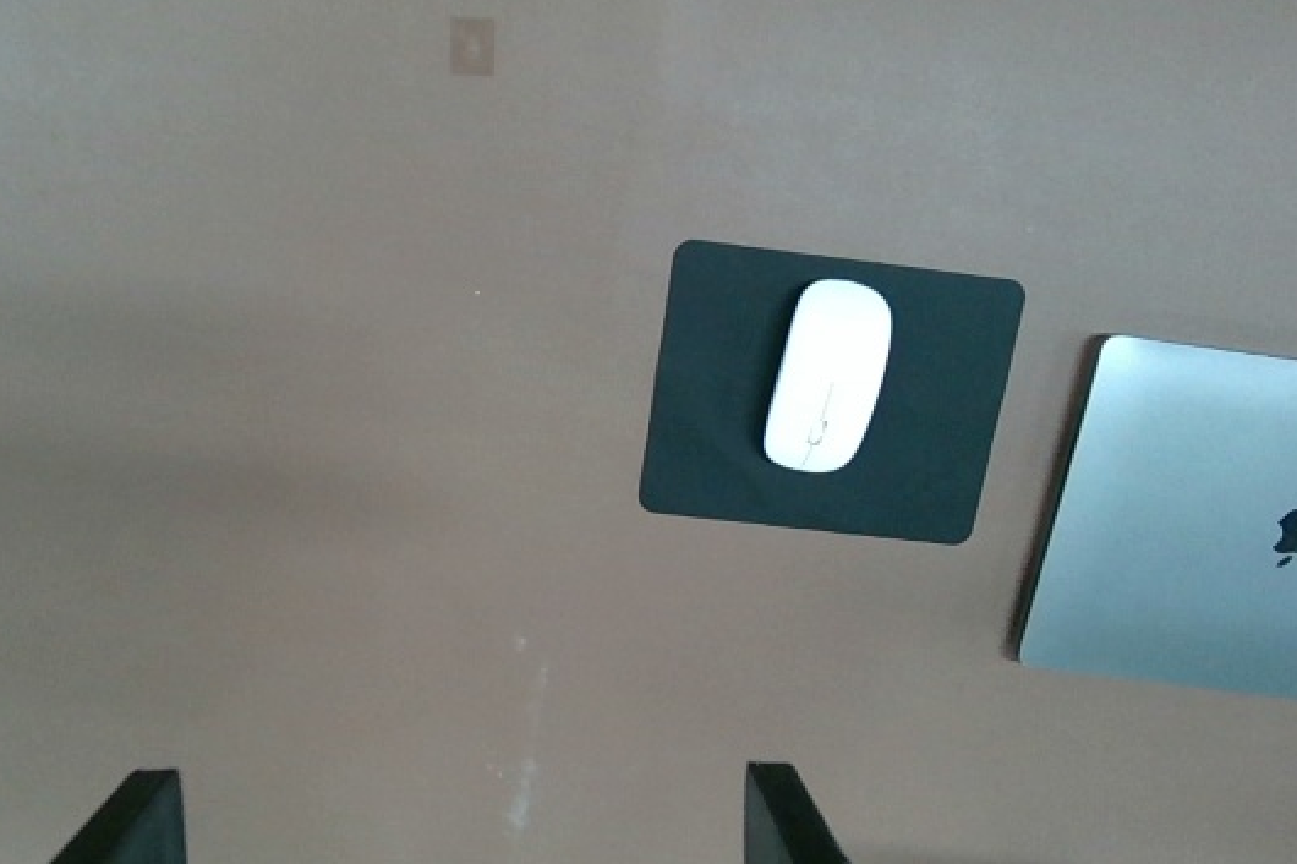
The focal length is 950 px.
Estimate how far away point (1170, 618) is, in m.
0.589
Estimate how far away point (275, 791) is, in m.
0.611
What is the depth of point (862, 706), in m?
0.604
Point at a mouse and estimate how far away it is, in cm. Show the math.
Location: (828, 375)
Opposite edges: (806, 471), (853, 283)
Apparent size = √((853 − 806)² + (471 − 283)²) = 194 px
Physical size ≈ 11.1 cm
Distance from the camera = focal length × physical size ÷ apparent size = 950 × 11.1 ÷ 194 = 54.4 cm
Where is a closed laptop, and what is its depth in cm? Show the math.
Location: (1183, 525)
Opposite edges: (1155, 682), (1198, 347)
Apparent size = √((1198 − 1155)² + (682 − 347)²) = 338 px
Physical size ≈ 21.4 cm
Distance from the camera = focal length × physical size ÷ apparent size = 950 × 21.4 ÷ 338 = 60.1 cm
